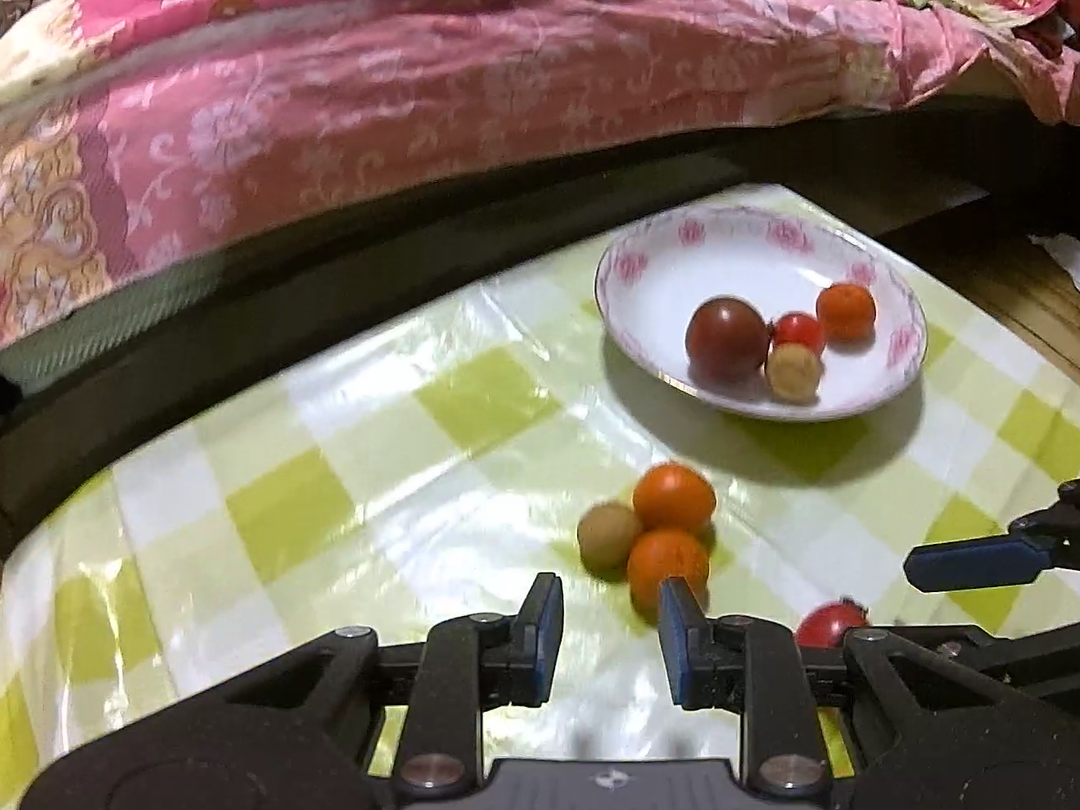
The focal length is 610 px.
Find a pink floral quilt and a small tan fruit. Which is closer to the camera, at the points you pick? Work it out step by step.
Pink floral quilt: at (441, 59), depth: about 27.7 cm
Small tan fruit: at (608, 537), depth: about 23.4 cm
Comparison: 23.4 < 27.7
Answer: small tan fruit
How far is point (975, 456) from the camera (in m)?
0.284
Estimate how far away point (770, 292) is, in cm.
35.5
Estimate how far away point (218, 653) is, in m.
0.203
